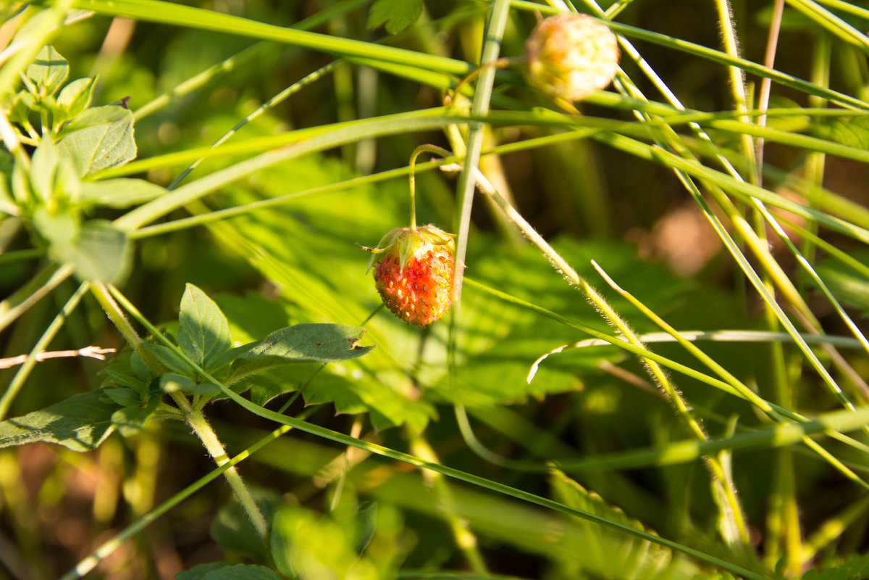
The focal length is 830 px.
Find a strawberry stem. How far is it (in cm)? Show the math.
Position in the image: (413, 177)
Edge pixels: (410, 230), (429, 144)
Size in the image = √((429 - 410)² + (230 - 144)²) = 88 px
Real size ≈ 1.2 cm
Distance from the camera = focal length · real size / size in the image = 830 · 1.2 / 88 = 11.3 cm
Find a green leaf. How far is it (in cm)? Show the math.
Position in the image: (301, 347)
Edge pixels: (234, 365), (364, 333)
Size in the image = √((364 - 234)² + (365 - 333)²) = 134 px
Real size ≈ 1.7 cm
Distance from the camera = focal length · real size / size in the image = 830 · 1.7 / 134 = 10.5 cm
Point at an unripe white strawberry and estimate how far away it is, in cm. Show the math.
Position in the image: (571, 56)
Edge pixels: (526, 59), (618, 52)
Size in the image = √((618 - 526)² + (59 - 52)²) = 92 px
Real size ≈ 1.1 cm
Distance from the camera = focal length · real size / size in the image = 830 · 1.1 / 92 = 9.9 cm
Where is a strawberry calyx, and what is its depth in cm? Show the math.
Position in the image: (409, 243)
Edge pixels: (362, 249), (452, 234)
Size in the image = √((452 - 362)² + (249 - 234)²) = 91 px
Real size ≈ 1.4 cm
Distance from the camera = focal length · real size / size in the image = 830 · 1.4 / 91 = 12.8 cm
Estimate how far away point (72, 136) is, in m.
0.11
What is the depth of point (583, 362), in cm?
16.5
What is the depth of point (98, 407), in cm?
11.2
